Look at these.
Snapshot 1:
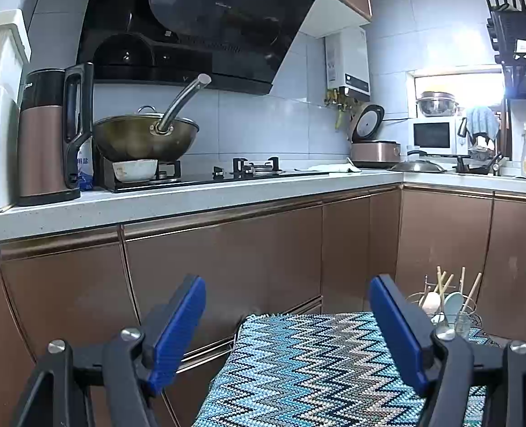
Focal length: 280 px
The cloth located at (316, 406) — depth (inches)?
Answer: 14.9
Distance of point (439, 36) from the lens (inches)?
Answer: 50.3
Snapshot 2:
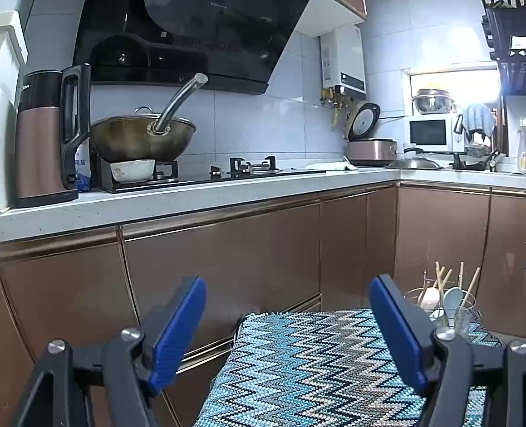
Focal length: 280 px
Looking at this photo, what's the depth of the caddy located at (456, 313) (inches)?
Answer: 15.6
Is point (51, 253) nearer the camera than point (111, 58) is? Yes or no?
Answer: Yes.
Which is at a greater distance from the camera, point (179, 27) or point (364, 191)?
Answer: point (364, 191)
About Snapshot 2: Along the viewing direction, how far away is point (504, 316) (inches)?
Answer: 32.4
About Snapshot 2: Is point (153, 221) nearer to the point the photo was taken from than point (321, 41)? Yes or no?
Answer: Yes.
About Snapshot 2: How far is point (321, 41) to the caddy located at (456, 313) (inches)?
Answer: 66.5
